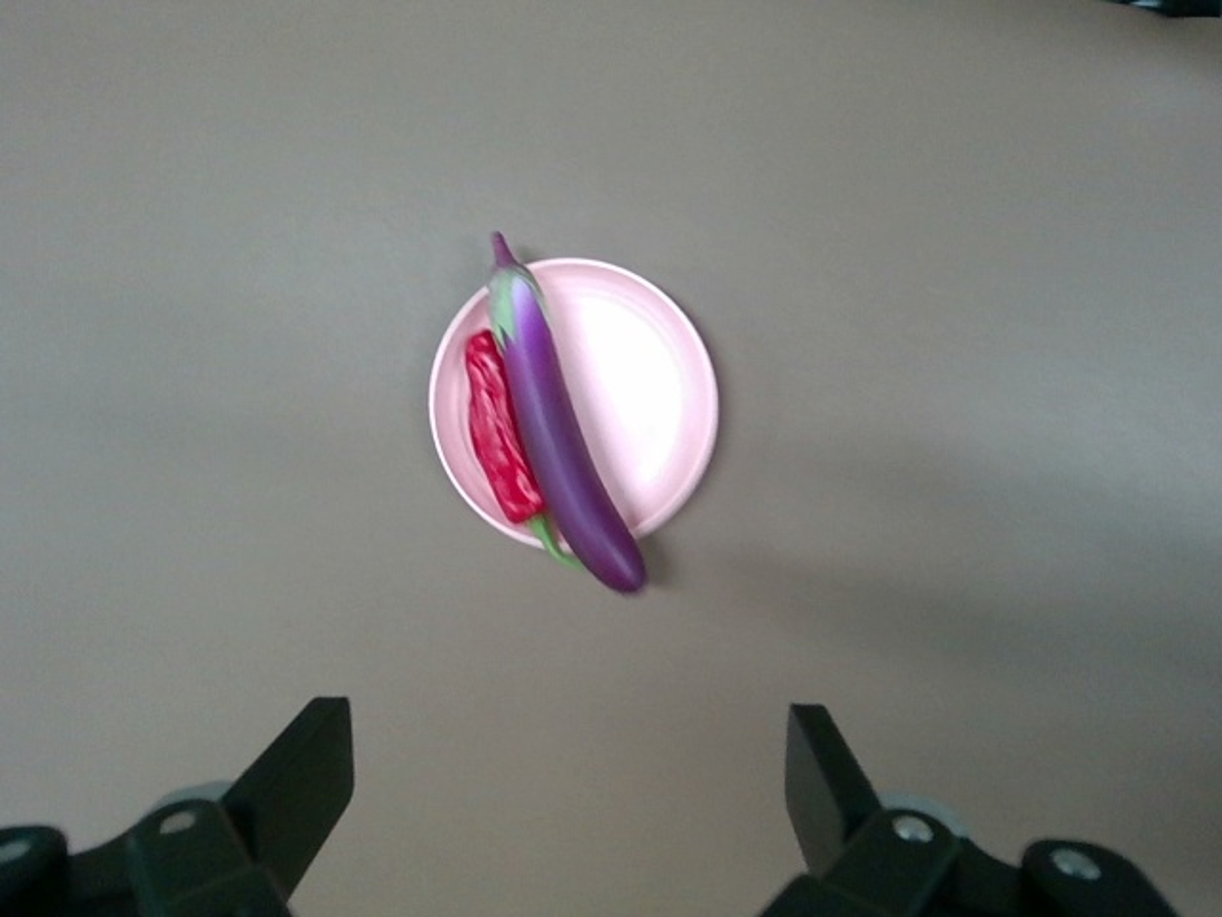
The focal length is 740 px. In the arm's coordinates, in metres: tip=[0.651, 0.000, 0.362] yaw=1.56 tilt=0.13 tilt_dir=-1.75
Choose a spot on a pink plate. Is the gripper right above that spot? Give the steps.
Pink plate: at (634, 358)
Going straight down, the gripper lands at: (666, 521)
Gap right in the picture ≈ -0.021 m
Gap up in the picture ≈ 0.114 m
Picture right, in the arm's axes = (cos(yaw), sin(yaw)) = (cos(1.56), sin(1.56)) = (0.011, 1.000)
Picture up, in the arm's axes = (-sin(yaw), cos(yaw)) = (-1.000, 0.011)
Move = gap right × picture right + gap up × picture up = -0.021 × (0.011, 1.000) + 0.114 × (-1.000, 0.011) = (-0.114, -0.020) m
New position = tip + move = (0.651, 0.000) + (-0.114, -0.020) = (0.537, -0.020) m
Length of the move = √((-0.114)² + (-0.020)²) = 0.116 m
Lined up (within 0.02 m)? 0.116 ≥ 0.02, so no
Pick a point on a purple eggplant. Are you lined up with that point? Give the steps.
Purple eggplant: at (587, 516)
Going straight down, the gripper lands at: (666, 521)
Gap right in the picture ≈ -0.049 m
Gap up in the picture ≈ 0.009 m
Picture right, in the arm's axes = (cos(yaw), sin(yaw)) = (cos(1.56), sin(1.56)) = (0.011, 1.000)
Picture up, in the arm's axes = (-sin(yaw), cos(yaw)) = (-1.000, 0.011)
Move = gap right × picture right + gap up × picture up = -0.049 × (0.011, 1.000) + 0.009 × (-1.000, 0.011) = (-0.010, -0.049) m
New position = tip + move = (0.651, 0.000) + (-0.010, -0.049) = (0.641, -0.049) m
Length of the move = √((-0.010)² + (-0.049)²) = 0.050 m
Lined up (within 0.02 m)? 0.050 ≥ 0.02, so no
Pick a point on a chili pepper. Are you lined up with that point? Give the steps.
Chili pepper: at (489, 419)
Going straight down, the gripper lands at: (666, 521)
Gap right in the picture ≈ -0.119 m
Gap up in the picture ≈ 0.074 m
Picture right, in the arm's axes = (cos(yaw), sin(yaw)) = (cos(1.56), sin(1.56)) = (0.011, 1.000)
Picture up, in the arm's axes = (-sin(yaw), cos(yaw)) = (-1.000, 0.011)
Move = gap right × picture right + gap up × picture up = -0.119 × (0.011, 1.000) + 0.074 × (-1.000, 0.011) = (-0.075, -0.118) m
New position = tip + move = (0.651, 0.000) + (-0.075, -0.118) = (0.576, -0.118) m
Length of the move = √((-0.075)² + (-0.118)²) = 0.140 m
Lined up (within 0.02 m)? 0.140 ≥ 0.02, so no
